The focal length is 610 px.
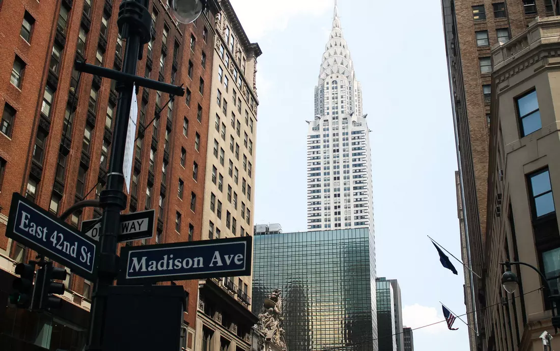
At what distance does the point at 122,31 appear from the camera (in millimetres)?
9531

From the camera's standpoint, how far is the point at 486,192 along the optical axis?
2307 inches

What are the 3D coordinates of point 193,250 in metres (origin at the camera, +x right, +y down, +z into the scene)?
(-1.20, 1.05, 8.41)

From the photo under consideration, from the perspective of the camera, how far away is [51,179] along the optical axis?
3459cm

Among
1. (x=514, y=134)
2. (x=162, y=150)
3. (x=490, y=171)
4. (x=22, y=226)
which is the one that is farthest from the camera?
(x=162, y=150)

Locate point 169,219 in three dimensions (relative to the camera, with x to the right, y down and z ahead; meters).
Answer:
(-9.17, 3.64, 50.38)

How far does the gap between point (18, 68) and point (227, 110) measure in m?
35.9

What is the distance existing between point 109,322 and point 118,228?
1.56 m

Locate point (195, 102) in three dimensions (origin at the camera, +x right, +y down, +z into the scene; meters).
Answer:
(-8.21, -7.10, 58.62)

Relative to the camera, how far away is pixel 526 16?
207ft

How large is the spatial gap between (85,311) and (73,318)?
1.60 meters

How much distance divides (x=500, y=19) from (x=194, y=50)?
3272 centimetres

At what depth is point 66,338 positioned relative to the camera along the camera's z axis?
33250mm

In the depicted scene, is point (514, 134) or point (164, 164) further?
point (164, 164)

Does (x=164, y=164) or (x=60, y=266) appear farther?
(x=164, y=164)

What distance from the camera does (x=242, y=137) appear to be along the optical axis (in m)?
72.3

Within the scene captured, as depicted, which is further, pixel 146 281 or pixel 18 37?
pixel 18 37

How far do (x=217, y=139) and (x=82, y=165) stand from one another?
1018 inches

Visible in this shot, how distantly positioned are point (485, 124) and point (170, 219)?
32.7 m

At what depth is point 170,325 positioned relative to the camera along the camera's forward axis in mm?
7359

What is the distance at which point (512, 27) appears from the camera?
63.3 meters

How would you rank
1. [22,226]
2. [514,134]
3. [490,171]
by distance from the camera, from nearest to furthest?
[22,226]
[514,134]
[490,171]

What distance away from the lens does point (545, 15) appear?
205 ft
